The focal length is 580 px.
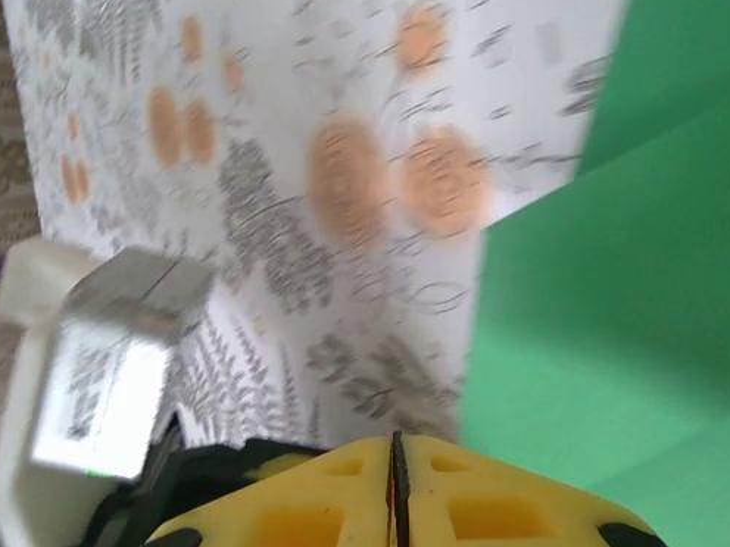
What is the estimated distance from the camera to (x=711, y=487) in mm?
111

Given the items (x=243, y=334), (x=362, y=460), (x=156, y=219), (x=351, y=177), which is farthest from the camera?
(x=156, y=219)

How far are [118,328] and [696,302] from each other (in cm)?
11.1

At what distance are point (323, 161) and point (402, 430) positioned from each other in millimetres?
91

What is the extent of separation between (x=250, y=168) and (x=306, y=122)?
0.04 m

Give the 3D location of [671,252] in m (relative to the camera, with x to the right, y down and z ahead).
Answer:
(0.056, -0.004, 0.102)

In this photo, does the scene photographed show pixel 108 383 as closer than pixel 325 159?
Yes

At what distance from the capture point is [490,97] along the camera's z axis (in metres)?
0.13

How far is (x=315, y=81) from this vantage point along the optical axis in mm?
183

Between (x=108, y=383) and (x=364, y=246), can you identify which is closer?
(x=108, y=383)

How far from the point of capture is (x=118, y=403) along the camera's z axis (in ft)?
0.40

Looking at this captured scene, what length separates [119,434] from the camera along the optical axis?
0.410 feet

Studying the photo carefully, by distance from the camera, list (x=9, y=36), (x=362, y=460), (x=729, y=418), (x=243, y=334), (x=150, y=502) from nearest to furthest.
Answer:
(x=362, y=460)
(x=729, y=418)
(x=150, y=502)
(x=243, y=334)
(x=9, y=36)

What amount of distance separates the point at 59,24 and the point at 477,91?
37.6 centimetres

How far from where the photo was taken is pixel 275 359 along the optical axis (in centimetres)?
24.5

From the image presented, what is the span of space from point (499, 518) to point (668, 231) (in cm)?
6.1

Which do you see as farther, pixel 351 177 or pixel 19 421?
pixel 351 177

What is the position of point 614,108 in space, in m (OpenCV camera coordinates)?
(0.049, -0.033, 0.109)

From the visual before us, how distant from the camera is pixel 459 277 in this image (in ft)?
0.50

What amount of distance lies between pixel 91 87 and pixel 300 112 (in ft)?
0.79

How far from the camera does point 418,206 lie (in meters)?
0.16

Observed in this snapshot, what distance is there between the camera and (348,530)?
6.5cm

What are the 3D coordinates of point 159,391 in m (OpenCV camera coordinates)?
(-0.042, 0.024, 0.122)
